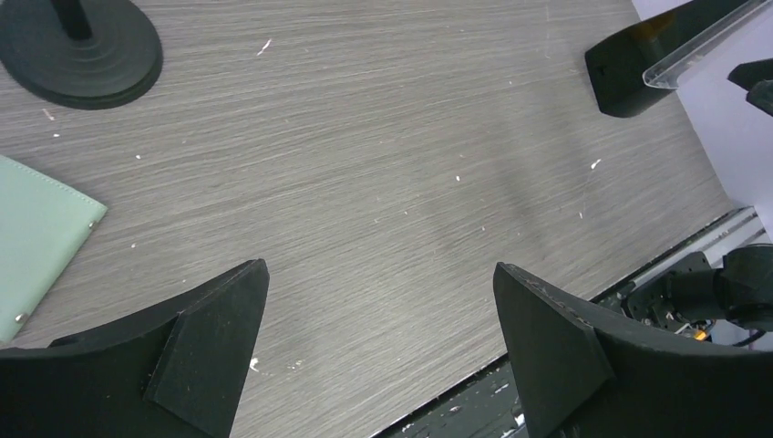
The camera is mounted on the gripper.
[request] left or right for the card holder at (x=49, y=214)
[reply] Left.
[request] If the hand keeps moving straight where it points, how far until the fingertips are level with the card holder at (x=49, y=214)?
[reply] ~9.6cm.
